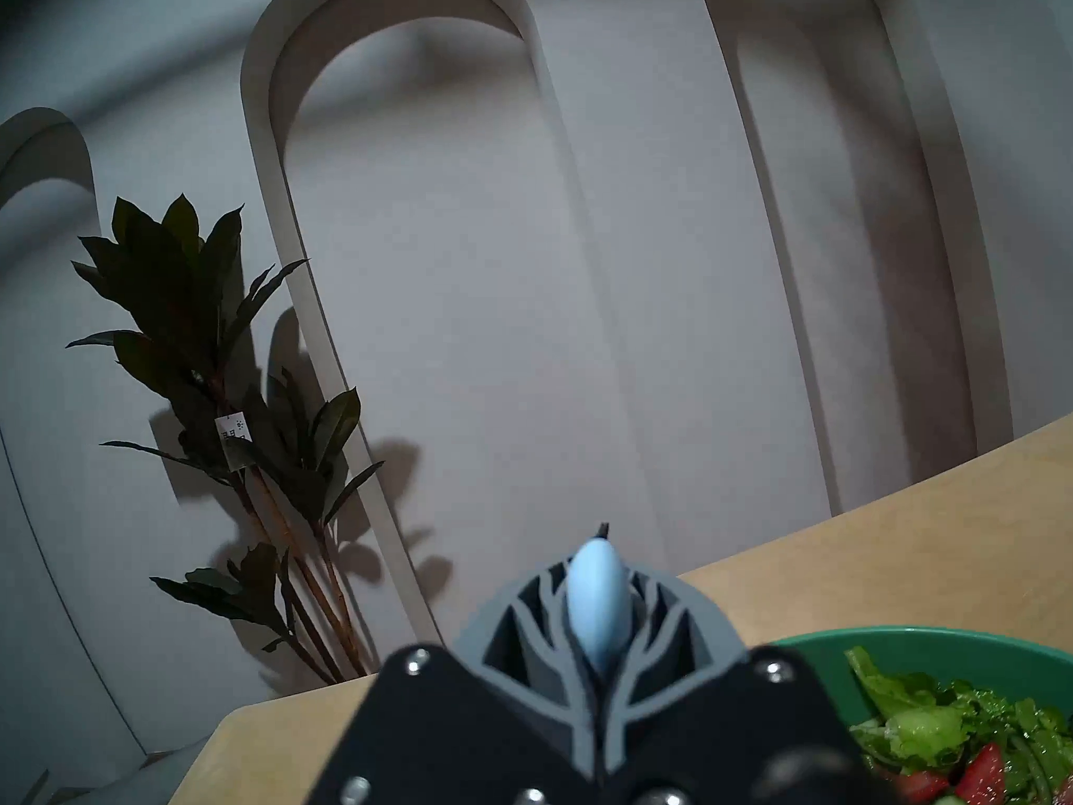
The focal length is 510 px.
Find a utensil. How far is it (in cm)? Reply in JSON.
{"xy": [597, 607], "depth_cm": 9.9}
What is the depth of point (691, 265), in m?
1.405
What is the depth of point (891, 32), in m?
1.592
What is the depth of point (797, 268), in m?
1.666
